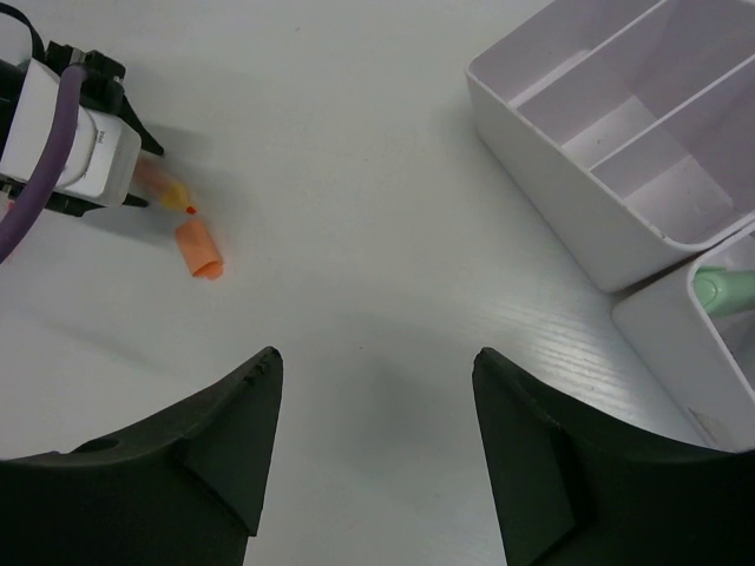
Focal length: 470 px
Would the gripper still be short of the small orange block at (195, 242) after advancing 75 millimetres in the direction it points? Yes
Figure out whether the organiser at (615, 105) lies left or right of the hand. Right
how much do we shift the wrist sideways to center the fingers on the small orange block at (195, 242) 133 millimetres to the left
